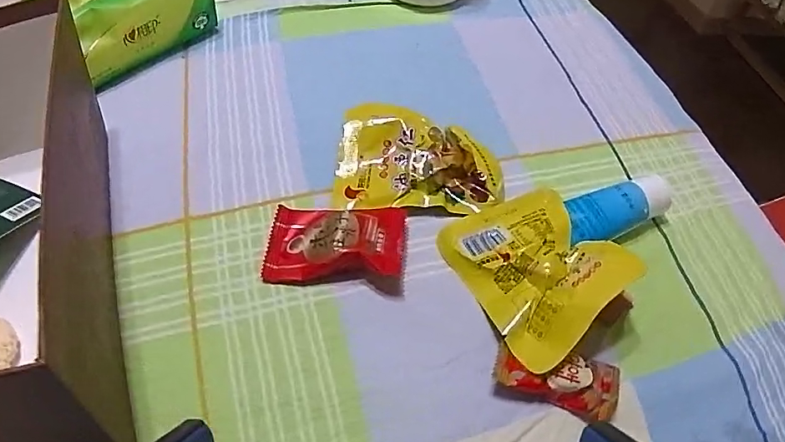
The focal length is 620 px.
To pan the camera from the red candy packet at pixel (x=313, y=245) toward the yellow snack packet at pixel (x=540, y=290), which way should it not turn, right or left?
A) left
B) right
A)

If I drag the red candy packet at pixel (x=313, y=245) straight away from the yellow snack packet at pixel (x=540, y=290), which way does it move in the image, left or right?
A) left
B) right
A)

